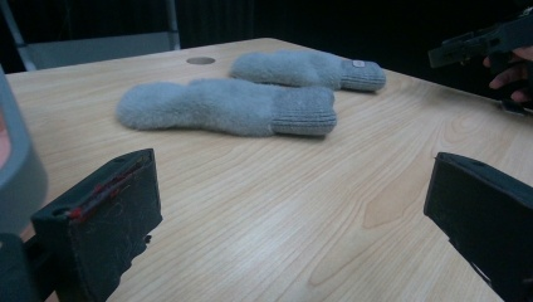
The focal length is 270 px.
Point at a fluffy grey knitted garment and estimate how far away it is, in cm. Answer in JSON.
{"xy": [238, 107], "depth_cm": 26.4}
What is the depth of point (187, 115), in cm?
26.8
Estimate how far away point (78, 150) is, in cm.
23.6
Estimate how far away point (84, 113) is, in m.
0.29
